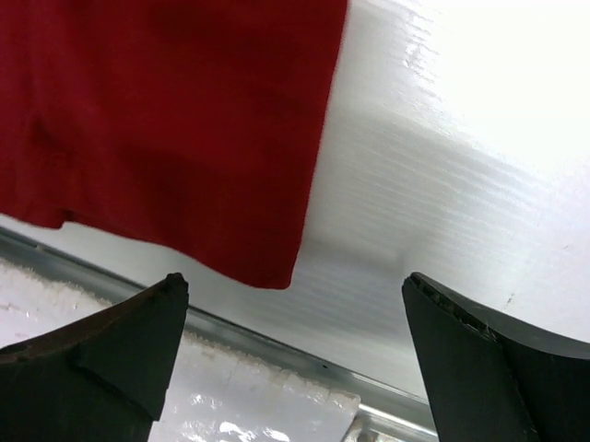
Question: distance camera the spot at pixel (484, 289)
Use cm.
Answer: 15.1 cm

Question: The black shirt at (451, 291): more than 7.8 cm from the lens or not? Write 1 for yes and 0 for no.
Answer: No black shirt in this image

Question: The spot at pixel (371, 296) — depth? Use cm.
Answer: 16.3 cm

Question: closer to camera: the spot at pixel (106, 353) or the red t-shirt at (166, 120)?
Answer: The spot at pixel (106, 353)

